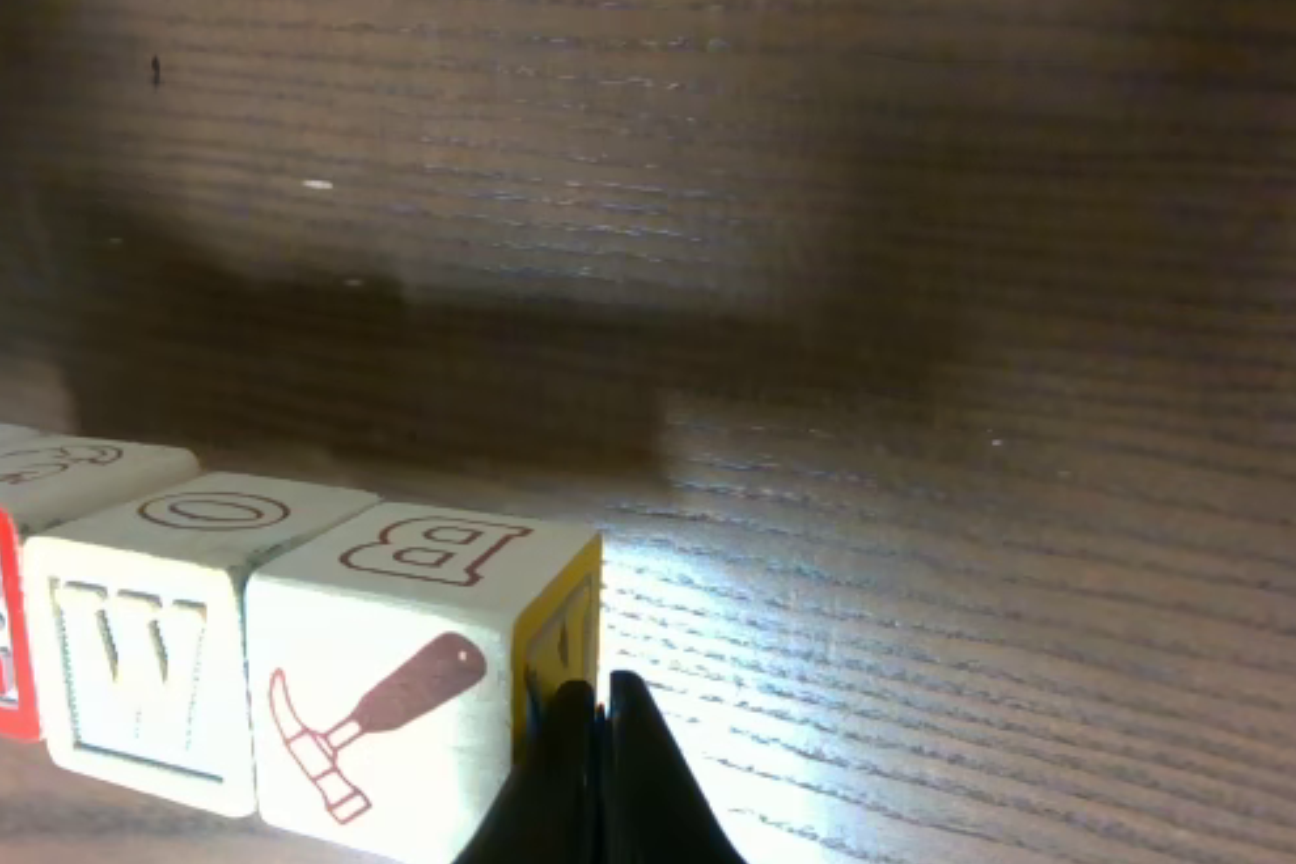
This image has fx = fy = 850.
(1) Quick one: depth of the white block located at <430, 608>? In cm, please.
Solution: ~8.3 centimetres
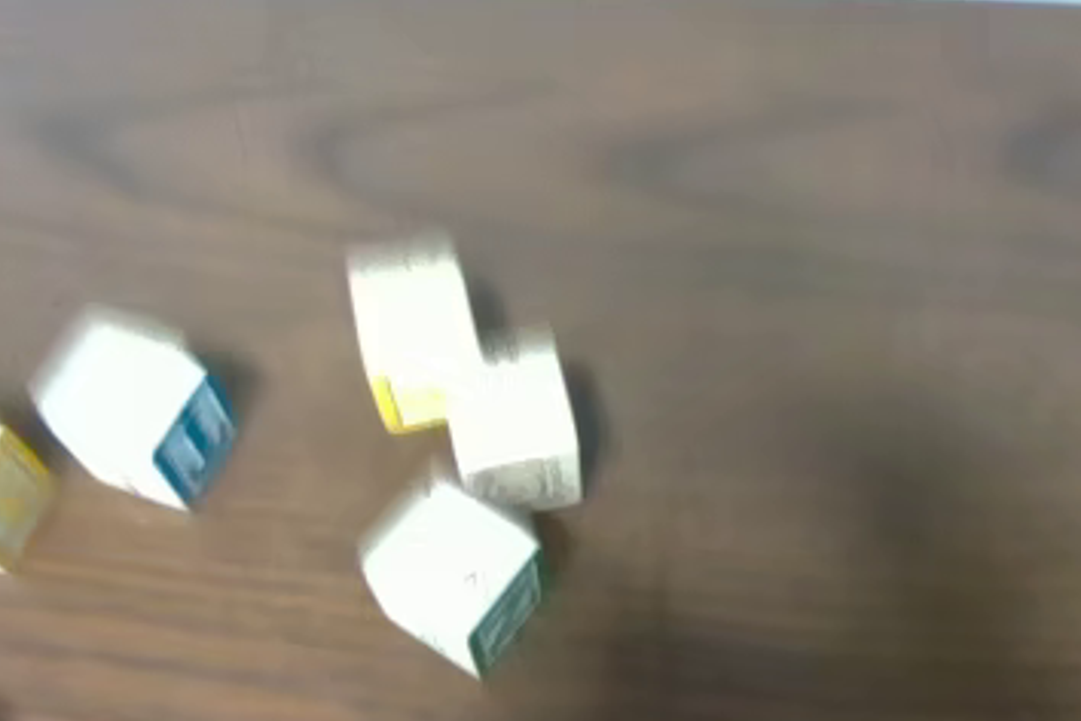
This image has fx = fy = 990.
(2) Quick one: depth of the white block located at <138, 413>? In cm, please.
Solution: ~24.9 centimetres
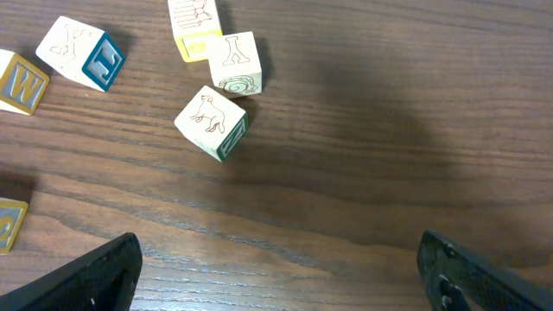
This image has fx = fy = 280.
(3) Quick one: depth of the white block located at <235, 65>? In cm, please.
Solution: ~16.7 centimetres
